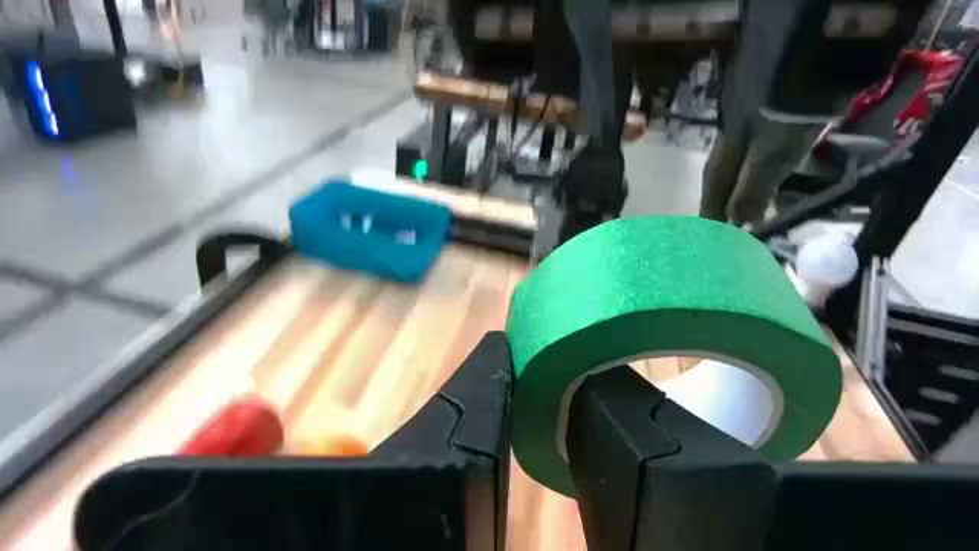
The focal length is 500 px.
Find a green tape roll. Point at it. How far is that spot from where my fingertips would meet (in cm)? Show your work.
Where the fingertips would meet: pixel (538, 366), depth ≈ 11.0 cm
Green tape roll: pixel (664, 285), depth ≈ 8.1 cm
Forward = object depth - fingertip depth = 8.1 - 11.0 = -2.9 cm
Right of the fingertips ≈ 1.8 cm
Down from the fingertips ≈ -1.8 cm
Distance = sqrt(forward^2 + right^2 + down^2) = sqrt((-2.9)^2 + 1.8^2 + (-1.8)^2) = 3.9 cm
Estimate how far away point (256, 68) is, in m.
4.977
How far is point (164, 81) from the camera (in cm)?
411.7
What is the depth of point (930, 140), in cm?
55.8
